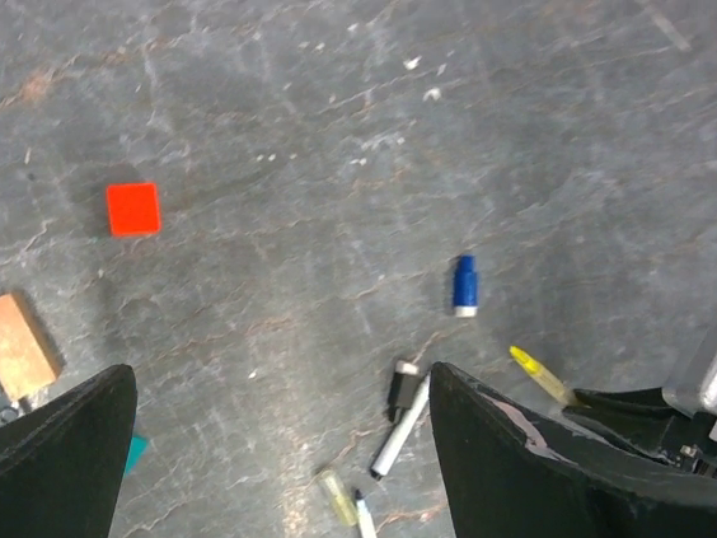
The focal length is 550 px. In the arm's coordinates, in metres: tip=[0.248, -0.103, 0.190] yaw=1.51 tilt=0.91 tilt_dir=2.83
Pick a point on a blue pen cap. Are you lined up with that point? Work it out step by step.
Blue pen cap: pixel (464, 284)
Where the gripper would land if lowered vertically: (188, 335)
Gap right in the image ~ 0.184 m
Gap up in the image ~ 0.029 m
Image right, in the arm's axes = (cos(yaw), sin(yaw)) = (cos(1.51), sin(1.51)) = (0.061, 0.998)
Image up, in the arm's axes = (-sin(yaw), cos(yaw)) = (-0.998, 0.061)
Move = gap right * image right + gap up * image up = 0.184 * (0.061, 0.998) + 0.029 * (-0.998, 0.061) = (-0.018, 0.185) m
Goal = tip + move = (0.248, -0.103) + (-0.018, 0.185) = (0.230, 0.082) m
Length of the move = sqrt((-0.018)**2 + 0.185**2) = 0.186 m
Lined up (within 0.02 m)? 0.186 >= 0.02, so no
